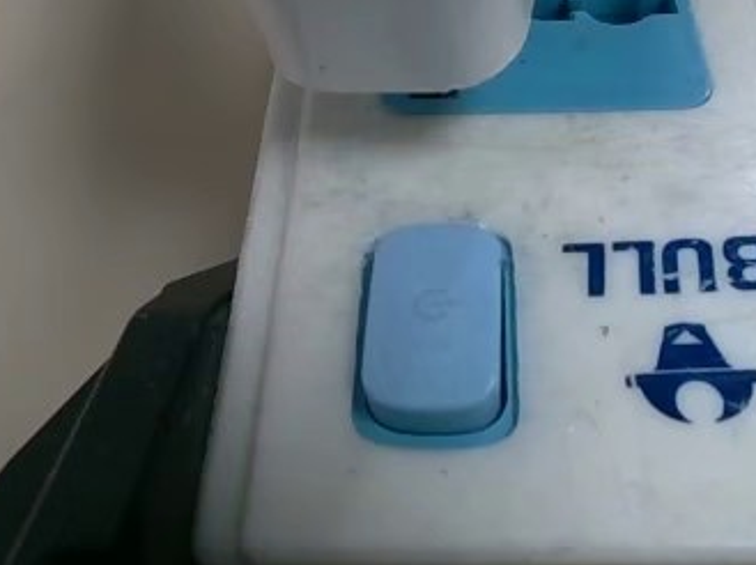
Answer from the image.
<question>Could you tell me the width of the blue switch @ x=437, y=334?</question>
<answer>roughly 1.3 centimeters</answer>
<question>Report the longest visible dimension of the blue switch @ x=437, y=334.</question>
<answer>1.9 centimeters, roughly.</answer>
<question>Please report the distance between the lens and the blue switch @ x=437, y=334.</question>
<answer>Maybe 7.2 centimeters.</answer>
